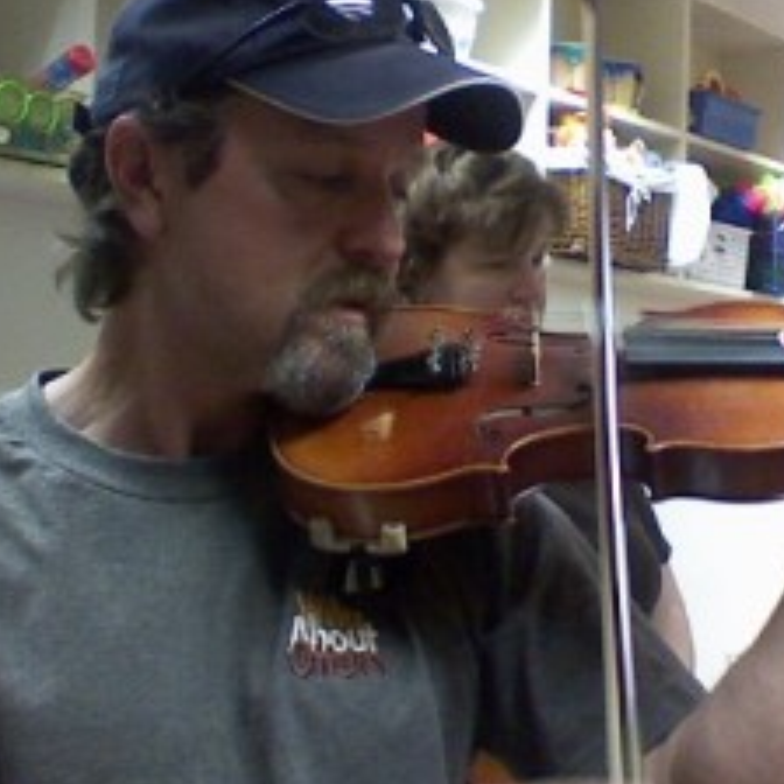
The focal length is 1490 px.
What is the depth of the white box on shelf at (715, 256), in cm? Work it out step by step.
Edges: (730, 224), (713, 286)
Actual size ≈ 15.6 cm
Apparent size = sqrt((730 - 713)^2 + (286 - 224)^2) = 64 px
Distance = focal length * actual size / apparent size = 1490 * 15.6 / 64 = 363.2 cm
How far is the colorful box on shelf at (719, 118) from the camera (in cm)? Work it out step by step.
Edges: (688, 106), (759, 131)
Actual size ≈ 18.7 cm
Apparent size = sqrt((759 - 688)^2 + (131 - 106)^2) = 75 px
Distance = focal length * actual size / apparent size = 1490 * 18.7 / 75 = 371.5 cm
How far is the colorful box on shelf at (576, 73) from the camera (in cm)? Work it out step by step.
Edges: (550, 59), (642, 88)
Actual size ≈ 21.6 cm
Apparent size = sqrt((642 - 550)^2 + (88 - 59)^2) = 96 px
Distance = focal length * actual size / apparent size = 1490 * 21.6 / 96 = 335.3 cm
